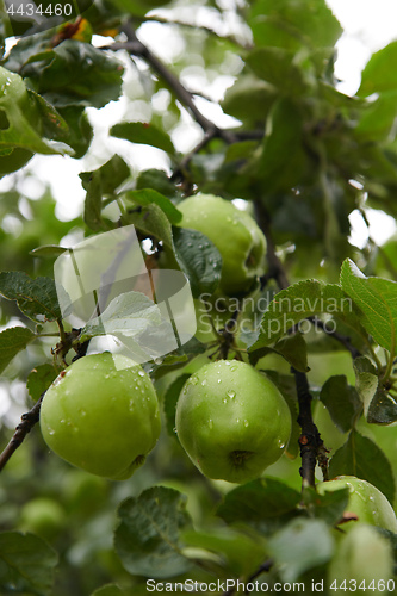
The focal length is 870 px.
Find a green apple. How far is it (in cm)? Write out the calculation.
Pixel: (101, 415)
Endpoints: (87, 357), (118, 479)
Apparent size = sqrt((118 - 87)^2 + (479 - 357)^2) = 126 px
Physical size ≈ 7.0 cm
Distance = focal length * physical size / apparent size = 870 * 7.0 / 126 = 48.3 cm
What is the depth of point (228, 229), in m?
0.629
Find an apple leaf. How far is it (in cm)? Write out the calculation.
Pixel: (304, 309)
Endpoints: (261, 322), (347, 296)
Apparent size = sqrt((347 - 261)^2 + (322 - 296)^2) = 90 px
Physical size ≈ 5.5 cm
Distance = focal length * physical size / apparent size = 870 * 5.5 / 90 = 53.2 cm
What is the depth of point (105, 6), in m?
0.697
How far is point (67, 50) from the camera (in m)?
0.605
